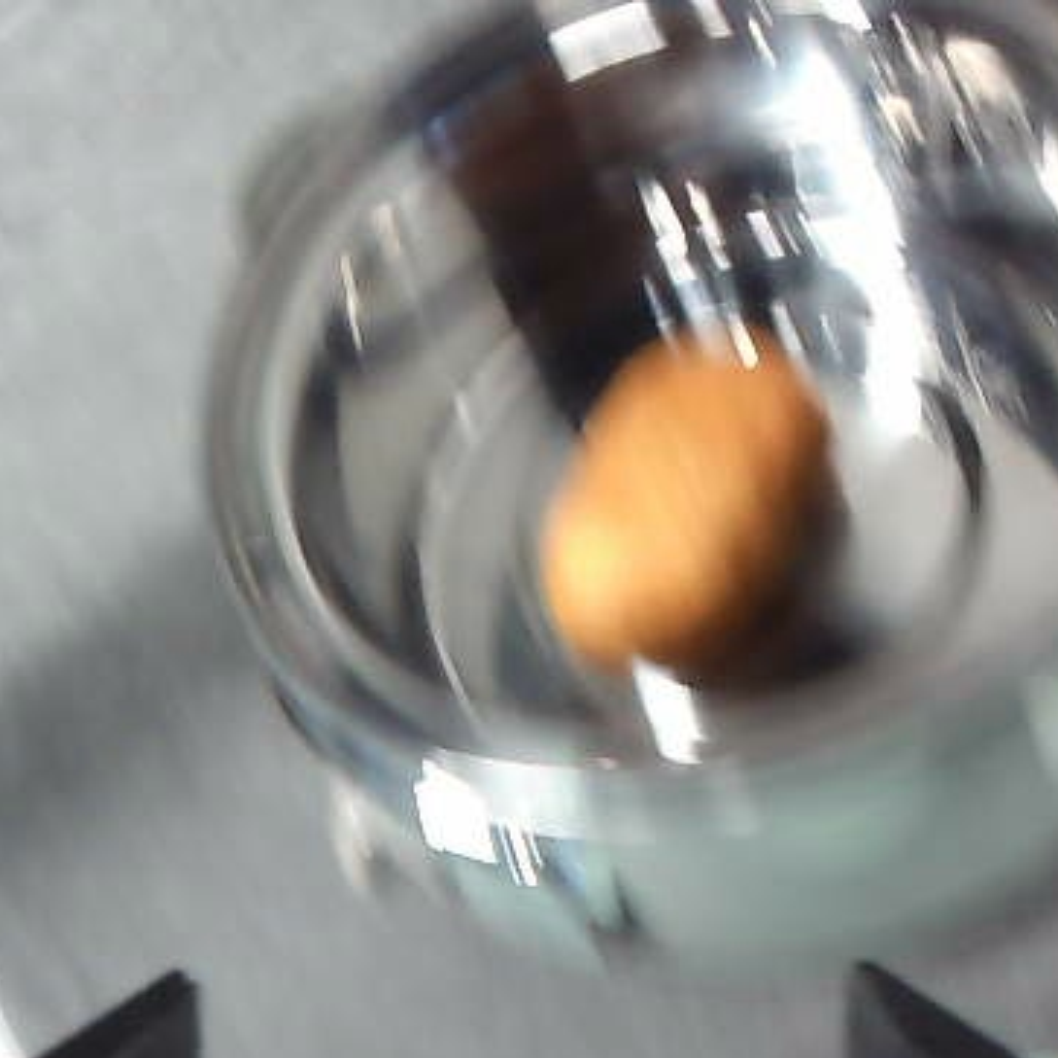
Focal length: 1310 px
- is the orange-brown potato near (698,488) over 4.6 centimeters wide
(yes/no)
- yes
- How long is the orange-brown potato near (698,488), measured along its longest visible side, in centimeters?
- around 9.2 centimeters
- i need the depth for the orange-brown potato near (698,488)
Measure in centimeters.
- Somewhere near 31.8 centimeters.
